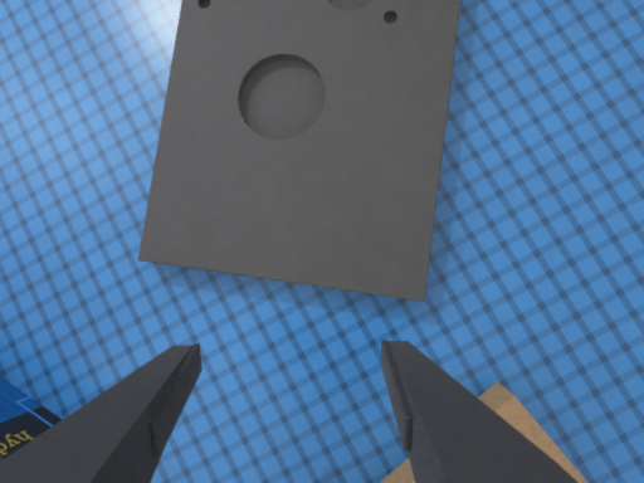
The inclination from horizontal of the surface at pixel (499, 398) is 89°.
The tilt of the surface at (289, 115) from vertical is 90°.
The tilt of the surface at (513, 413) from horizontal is 18°.
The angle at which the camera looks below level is 83°.
